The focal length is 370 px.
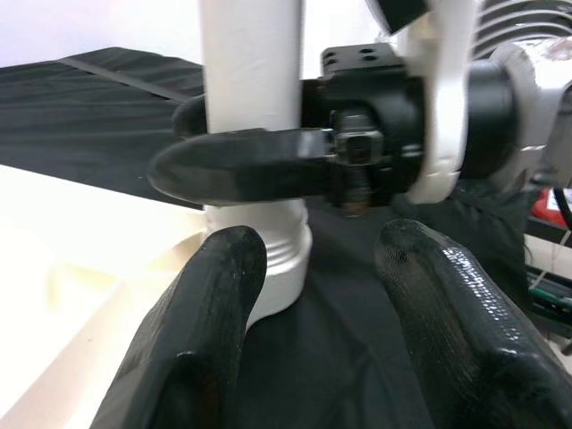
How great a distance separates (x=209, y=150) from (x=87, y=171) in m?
0.189

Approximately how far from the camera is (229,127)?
0.403 feet

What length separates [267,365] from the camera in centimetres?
16.2

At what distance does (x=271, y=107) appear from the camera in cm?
11.9

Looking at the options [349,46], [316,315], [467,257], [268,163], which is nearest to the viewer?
[467,257]

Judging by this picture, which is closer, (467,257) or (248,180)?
(467,257)

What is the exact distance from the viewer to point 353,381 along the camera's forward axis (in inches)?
6.12

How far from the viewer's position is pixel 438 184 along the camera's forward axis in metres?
0.121

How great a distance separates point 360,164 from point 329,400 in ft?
0.329

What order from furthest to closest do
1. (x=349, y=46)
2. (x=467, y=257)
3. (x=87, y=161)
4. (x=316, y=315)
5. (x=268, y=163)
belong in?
(x=87, y=161) → (x=316, y=315) → (x=349, y=46) → (x=268, y=163) → (x=467, y=257)

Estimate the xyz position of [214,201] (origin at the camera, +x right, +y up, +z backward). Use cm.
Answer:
(-2.3, 0.4, -11.2)

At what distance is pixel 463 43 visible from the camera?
0.340 ft

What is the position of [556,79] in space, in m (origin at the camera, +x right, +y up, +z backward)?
(0.088, 0.044, -0.117)

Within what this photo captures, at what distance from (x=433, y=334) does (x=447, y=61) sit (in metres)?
0.081

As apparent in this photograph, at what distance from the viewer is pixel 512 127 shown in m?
0.126

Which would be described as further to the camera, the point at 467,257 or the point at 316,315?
the point at 316,315

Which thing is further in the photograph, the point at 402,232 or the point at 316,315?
the point at 316,315

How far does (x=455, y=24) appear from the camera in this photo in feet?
0.329

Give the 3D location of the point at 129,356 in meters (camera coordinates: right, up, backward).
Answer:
(-0.027, -0.024, -0.061)

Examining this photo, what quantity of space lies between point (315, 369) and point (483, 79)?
0.134 m

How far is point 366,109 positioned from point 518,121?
56 millimetres

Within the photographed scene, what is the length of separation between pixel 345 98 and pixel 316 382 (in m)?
0.117

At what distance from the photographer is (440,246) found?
0.246ft
